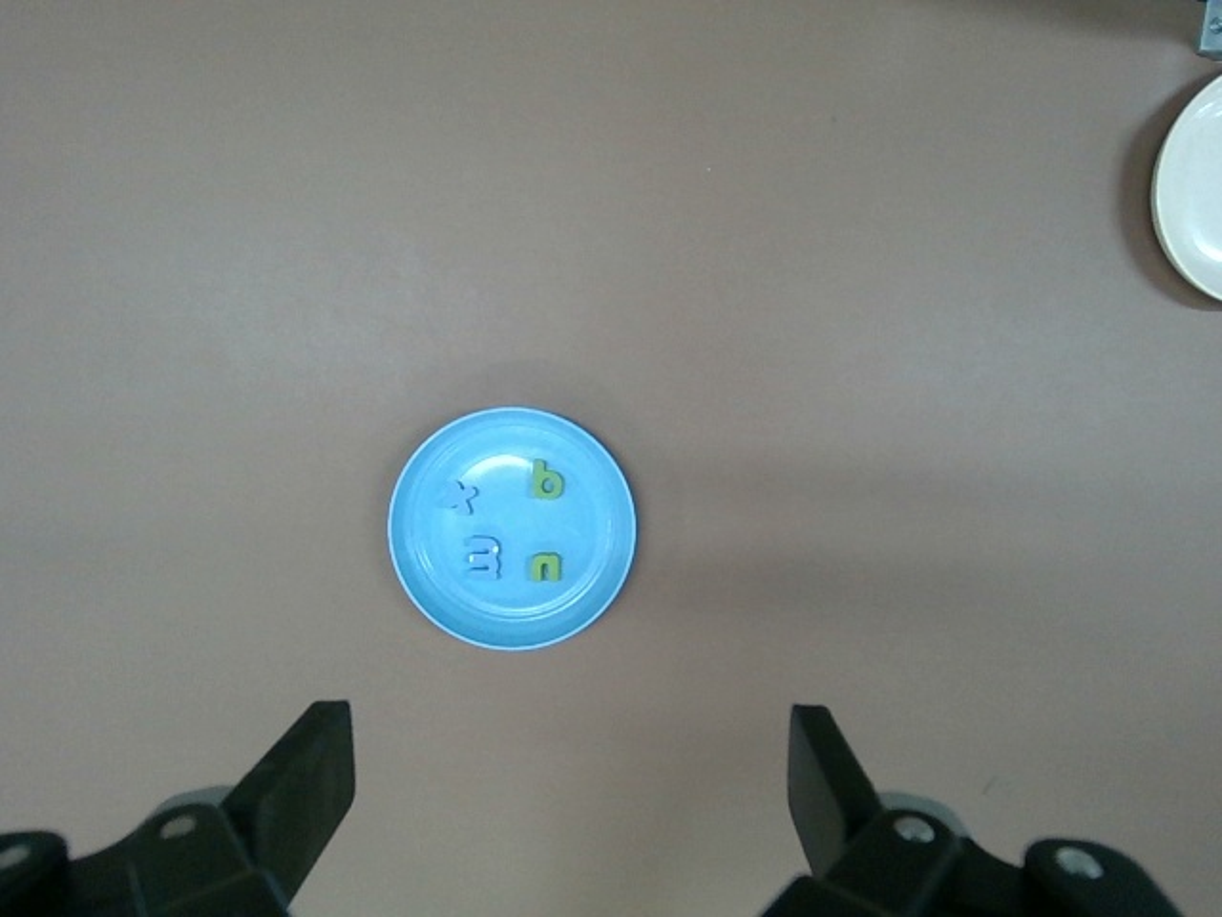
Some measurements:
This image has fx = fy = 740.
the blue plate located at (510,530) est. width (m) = 0.20
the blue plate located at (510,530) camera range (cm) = 62
